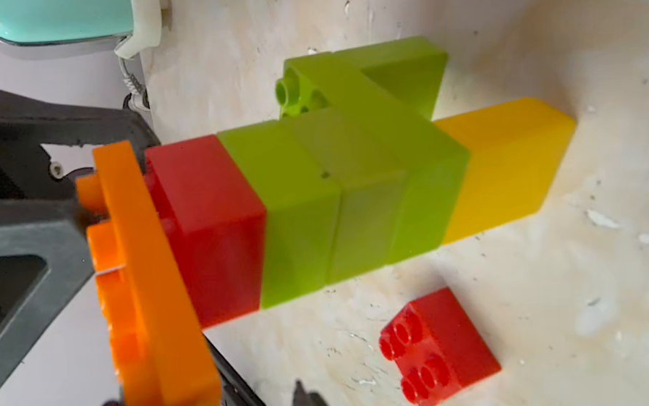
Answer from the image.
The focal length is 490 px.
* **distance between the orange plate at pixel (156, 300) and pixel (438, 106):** 5.5 inches.
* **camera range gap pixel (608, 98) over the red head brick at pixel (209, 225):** 1.6 inches.
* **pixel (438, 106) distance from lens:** 7.6 inches.
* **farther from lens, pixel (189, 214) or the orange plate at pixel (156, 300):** Pixel (189, 214).
